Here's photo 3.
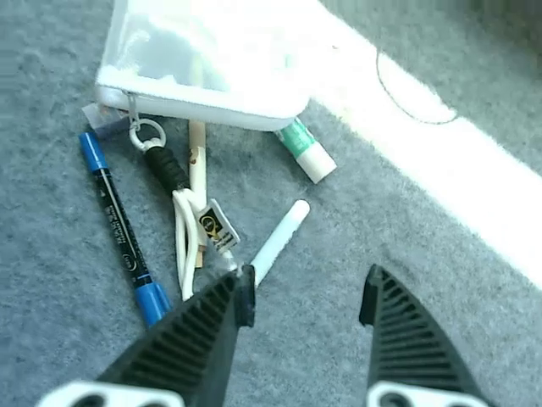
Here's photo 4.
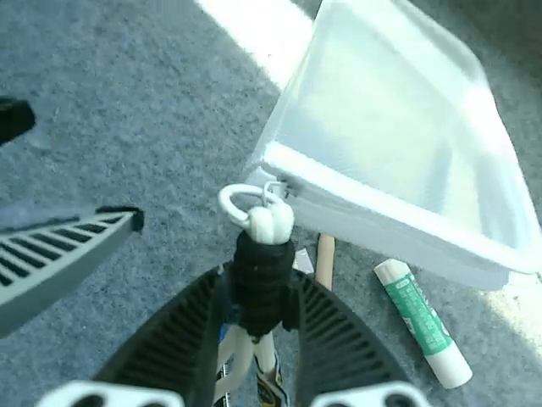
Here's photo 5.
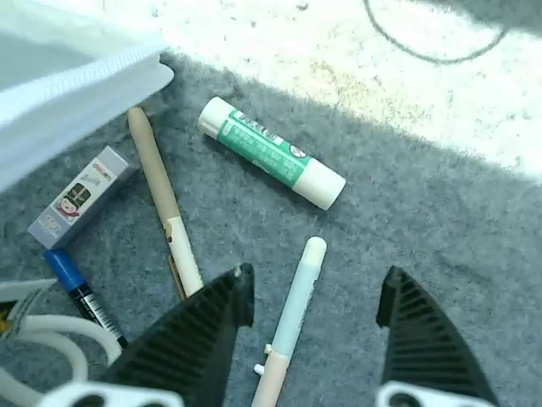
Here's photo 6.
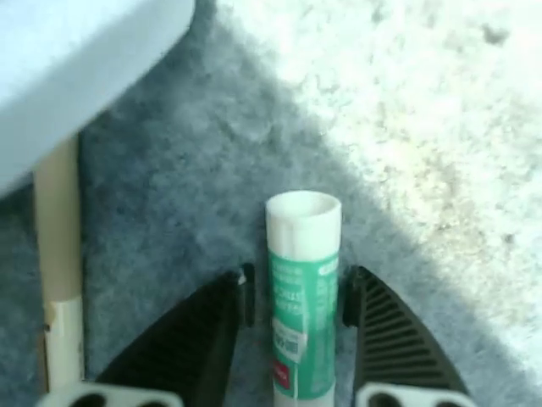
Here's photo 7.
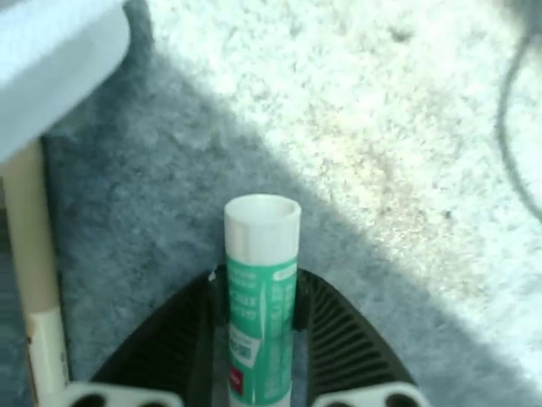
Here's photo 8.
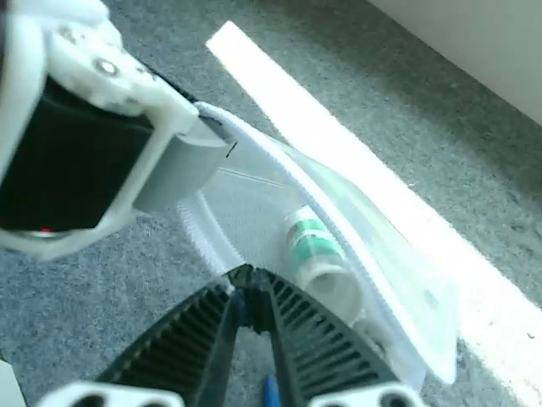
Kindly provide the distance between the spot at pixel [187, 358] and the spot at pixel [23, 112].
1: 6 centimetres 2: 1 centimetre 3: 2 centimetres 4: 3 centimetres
1

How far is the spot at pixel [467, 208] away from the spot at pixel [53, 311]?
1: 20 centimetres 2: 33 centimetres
2

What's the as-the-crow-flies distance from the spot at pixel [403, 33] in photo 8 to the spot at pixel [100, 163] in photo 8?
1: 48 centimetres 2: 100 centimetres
1

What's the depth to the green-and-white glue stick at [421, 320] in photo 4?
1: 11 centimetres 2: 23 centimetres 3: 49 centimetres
2

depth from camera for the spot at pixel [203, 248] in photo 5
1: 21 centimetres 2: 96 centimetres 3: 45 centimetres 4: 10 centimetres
1

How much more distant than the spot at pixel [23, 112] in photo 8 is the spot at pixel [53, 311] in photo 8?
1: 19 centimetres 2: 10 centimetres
1

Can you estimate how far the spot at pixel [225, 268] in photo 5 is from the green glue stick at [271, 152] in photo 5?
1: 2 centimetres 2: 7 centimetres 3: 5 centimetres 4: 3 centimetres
2

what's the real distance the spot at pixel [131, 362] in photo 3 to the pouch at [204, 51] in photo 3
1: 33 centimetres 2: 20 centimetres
2

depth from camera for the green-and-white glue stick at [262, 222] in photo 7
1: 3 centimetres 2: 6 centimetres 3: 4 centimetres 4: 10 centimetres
4

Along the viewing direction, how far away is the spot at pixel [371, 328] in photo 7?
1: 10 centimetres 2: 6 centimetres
1

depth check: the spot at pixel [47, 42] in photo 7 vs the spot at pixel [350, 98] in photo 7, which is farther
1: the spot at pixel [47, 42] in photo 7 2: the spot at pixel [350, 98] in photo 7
2

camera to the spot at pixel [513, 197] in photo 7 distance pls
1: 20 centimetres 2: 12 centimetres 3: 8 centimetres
2

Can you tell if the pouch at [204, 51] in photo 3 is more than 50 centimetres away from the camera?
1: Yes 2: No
2

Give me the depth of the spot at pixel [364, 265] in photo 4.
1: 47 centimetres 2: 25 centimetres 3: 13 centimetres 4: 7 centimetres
2

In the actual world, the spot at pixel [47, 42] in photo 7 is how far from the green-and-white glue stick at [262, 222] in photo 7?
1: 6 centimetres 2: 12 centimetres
1

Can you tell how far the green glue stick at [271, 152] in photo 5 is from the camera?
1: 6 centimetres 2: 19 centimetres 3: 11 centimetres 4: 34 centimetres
2

